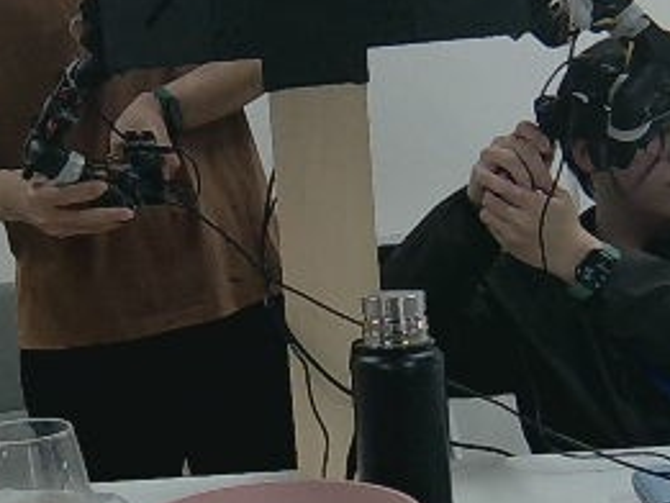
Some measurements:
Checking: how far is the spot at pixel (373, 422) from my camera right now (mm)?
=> 897
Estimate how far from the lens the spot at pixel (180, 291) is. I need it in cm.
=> 154.2
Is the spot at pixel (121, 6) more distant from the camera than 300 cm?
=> no
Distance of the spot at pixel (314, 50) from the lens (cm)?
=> 116.9
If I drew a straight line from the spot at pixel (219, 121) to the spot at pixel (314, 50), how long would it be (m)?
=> 0.395
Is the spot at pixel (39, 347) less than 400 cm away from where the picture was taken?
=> yes
